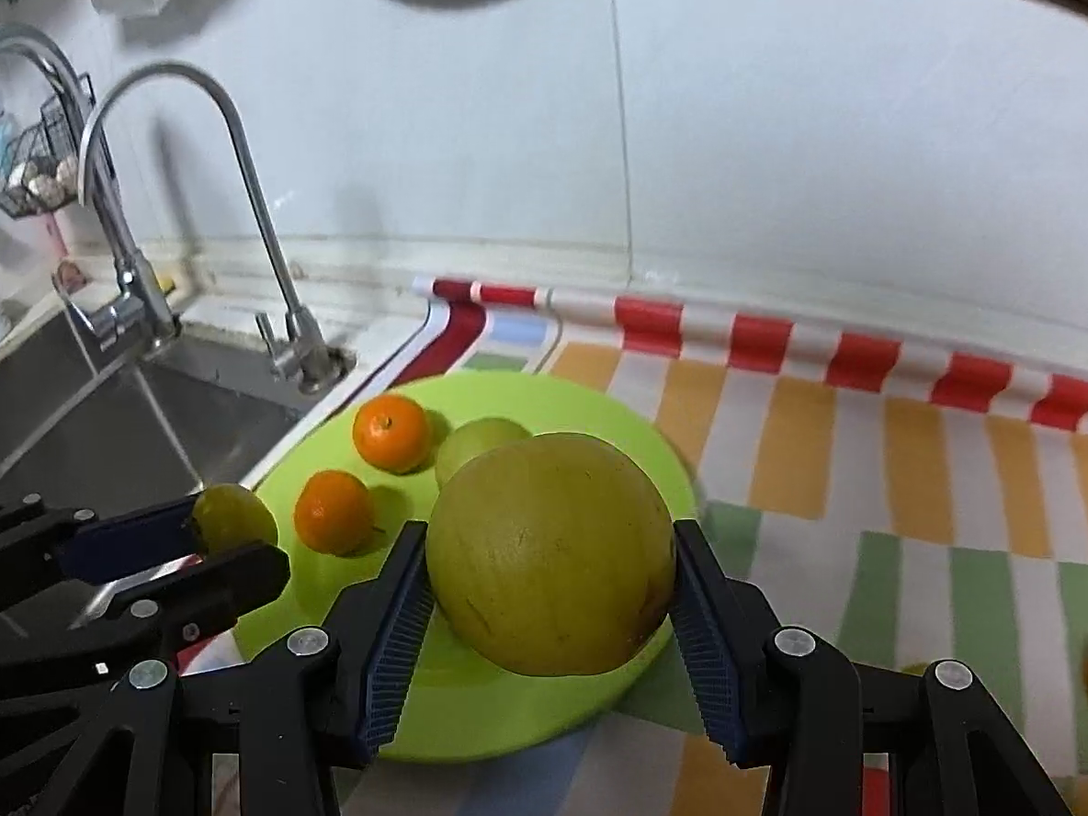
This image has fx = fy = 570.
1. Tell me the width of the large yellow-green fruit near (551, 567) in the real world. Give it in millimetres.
48 mm, roughly.
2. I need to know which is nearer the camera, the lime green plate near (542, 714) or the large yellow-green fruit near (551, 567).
The large yellow-green fruit, I think.
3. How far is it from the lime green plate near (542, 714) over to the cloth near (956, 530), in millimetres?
~213 mm
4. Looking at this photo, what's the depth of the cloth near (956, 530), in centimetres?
About 22.1 cm.
